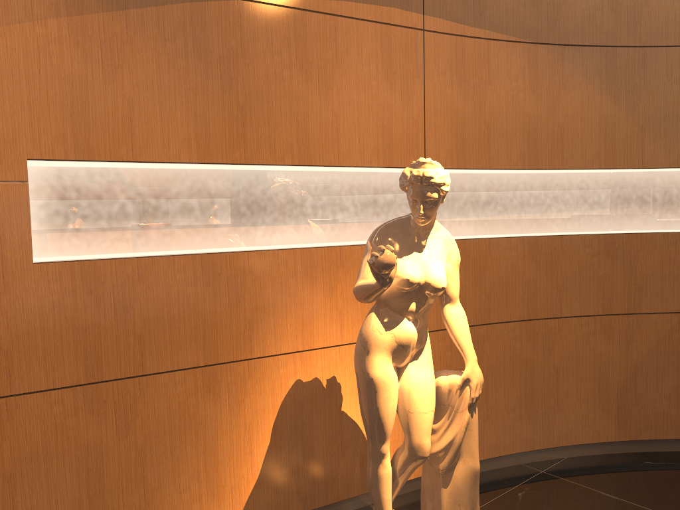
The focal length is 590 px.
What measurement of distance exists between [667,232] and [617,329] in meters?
0.69

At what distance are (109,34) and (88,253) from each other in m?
0.90

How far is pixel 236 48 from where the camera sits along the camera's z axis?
8.80 feet

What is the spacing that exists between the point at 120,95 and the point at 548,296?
8.76 ft

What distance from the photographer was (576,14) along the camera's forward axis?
3555 millimetres

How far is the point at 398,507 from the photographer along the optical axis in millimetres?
3233

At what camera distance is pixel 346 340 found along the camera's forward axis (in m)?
3.06

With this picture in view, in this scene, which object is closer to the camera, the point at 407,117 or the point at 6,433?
the point at 6,433

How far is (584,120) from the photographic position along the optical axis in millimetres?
3618

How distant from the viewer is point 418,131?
3.22 metres

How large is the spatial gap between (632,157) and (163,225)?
9.40 ft

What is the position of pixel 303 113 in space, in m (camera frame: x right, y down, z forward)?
(-0.18, -0.69, 2.87)

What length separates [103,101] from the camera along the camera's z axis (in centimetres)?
241

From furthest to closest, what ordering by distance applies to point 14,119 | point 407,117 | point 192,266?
1. point 407,117
2. point 192,266
3. point 14,119

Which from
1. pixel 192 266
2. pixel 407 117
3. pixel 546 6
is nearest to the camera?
pixel 192 266

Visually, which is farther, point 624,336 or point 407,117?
point 624,336

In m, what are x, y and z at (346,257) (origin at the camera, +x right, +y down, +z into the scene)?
(0.03, 0.01, 3.03)

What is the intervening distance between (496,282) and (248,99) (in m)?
1.81

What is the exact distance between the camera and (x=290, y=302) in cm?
289

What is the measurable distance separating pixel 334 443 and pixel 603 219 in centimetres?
216

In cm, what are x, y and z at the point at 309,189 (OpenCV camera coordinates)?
(-15, -32, 291)

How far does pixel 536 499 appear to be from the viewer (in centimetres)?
328

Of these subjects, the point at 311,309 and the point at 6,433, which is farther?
the point at 311,309
